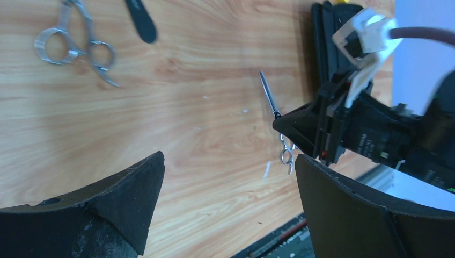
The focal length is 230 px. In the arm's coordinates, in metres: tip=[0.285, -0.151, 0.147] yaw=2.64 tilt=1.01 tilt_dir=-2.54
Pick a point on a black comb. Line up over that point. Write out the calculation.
Black comb: at (142, 22)
Spot straight below the gripper: (157, 142)
Gap right in the picture ≈ -0.019 m
Gap up in the picture ≈ 0.125 m
Picture right, in the arm's axes = (cos(yaw), sin(yaw)) = (cos(2.64), sin(2.64)) = (-0.877, 0.481)
Picture up, in the arm's axes = (-sin(yaw), cos(yaw)) = (-0.481, -0.877)
Move = gap right × picture right + gap up × picture up = -0.019 × (-0.877, 0.481) + 0.125 × (-0.481, -0.877) = (-0.043, -0.119) m
Goal = tip + move = (0.285, -0.151) + (-0.043, -0.119) = (0.242, -0.270) m
Length of the move = √((-0.043)² + (-0.119)²) = 0.127 m
Lined up to begin with (within 0.02 m)? 0.127 ≥ 0.02, so no
